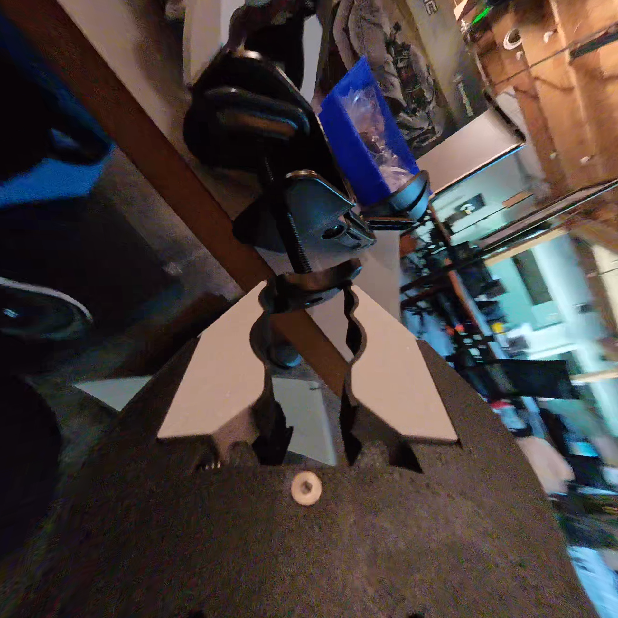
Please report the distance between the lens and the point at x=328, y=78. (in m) About 0.572 metres from the camera.
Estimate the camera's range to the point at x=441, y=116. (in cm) I'd estimate 57.6 centimetres.
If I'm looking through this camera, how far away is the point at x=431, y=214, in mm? Roughly 3915 millimetres from the viewpoint.
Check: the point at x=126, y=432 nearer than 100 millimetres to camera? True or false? True
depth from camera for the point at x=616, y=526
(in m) Estimated at 0.946 metres.
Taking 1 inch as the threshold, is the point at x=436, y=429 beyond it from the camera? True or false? True
